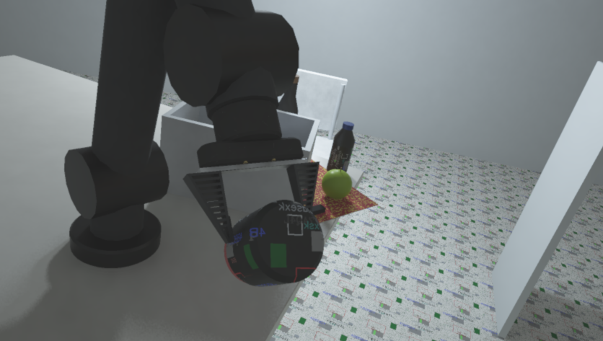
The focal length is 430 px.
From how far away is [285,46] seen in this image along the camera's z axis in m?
0.497

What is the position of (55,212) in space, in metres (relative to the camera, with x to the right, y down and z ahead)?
(-0.450, 0.076, 0.779)

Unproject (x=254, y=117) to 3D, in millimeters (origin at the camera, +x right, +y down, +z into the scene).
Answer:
(-50, -56, 455)

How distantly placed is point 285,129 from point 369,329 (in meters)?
1.292

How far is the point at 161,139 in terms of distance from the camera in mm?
859

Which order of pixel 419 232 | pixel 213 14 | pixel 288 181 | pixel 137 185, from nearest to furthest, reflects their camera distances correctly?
pixel 213 14, pixel 137 185, pixel 288 181, pixel 419 232

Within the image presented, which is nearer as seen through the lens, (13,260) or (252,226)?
(252,226)

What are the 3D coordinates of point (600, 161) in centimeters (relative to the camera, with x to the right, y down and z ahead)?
(116.2, -3.6, 165.1)

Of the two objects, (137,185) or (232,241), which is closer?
(232,241)

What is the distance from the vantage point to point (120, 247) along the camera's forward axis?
0.677 meters

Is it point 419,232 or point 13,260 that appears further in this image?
point 419,232

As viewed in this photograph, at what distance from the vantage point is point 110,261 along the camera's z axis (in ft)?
2.201

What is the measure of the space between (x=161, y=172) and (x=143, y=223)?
4.77 inches

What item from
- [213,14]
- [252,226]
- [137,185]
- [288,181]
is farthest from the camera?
[288,181]

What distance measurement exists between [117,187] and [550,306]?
2.520 meters

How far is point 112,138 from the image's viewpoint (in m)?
0.595

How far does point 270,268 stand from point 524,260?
2017 millimetres

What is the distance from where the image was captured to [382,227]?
9.092 feet

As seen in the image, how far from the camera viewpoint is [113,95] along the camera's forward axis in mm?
559

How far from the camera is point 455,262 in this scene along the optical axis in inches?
101.27

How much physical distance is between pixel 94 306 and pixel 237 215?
0.339m

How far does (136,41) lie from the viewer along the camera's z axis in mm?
518

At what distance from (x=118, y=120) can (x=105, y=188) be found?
0.107 meters
